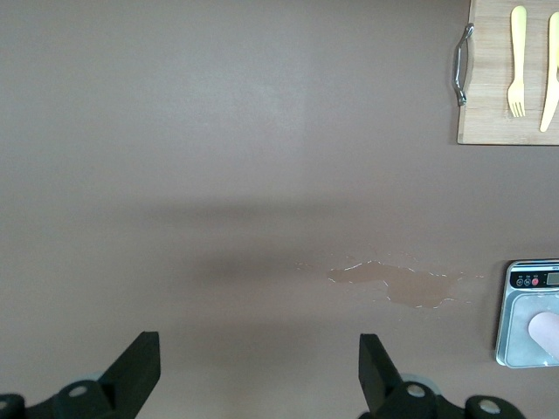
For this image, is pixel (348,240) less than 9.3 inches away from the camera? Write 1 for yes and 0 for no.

0

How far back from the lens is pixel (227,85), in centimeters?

50

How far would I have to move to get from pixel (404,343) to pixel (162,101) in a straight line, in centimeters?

58

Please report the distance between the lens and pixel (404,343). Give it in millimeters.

615

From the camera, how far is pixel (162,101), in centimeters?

49

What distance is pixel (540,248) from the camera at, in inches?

24

